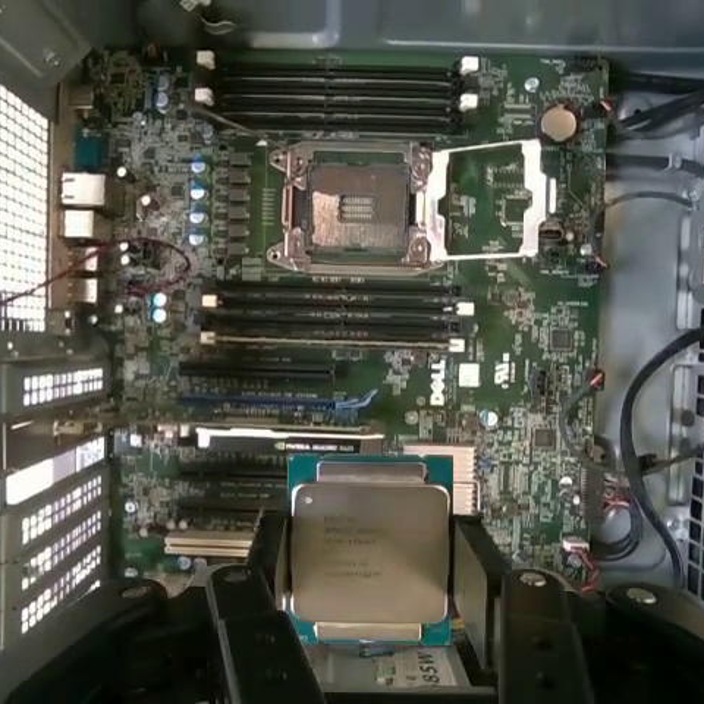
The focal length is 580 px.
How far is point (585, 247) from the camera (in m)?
0.335
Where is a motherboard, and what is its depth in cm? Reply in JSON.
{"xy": [351, 264], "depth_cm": 33.7}
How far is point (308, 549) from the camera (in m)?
0.159
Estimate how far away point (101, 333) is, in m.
0.341
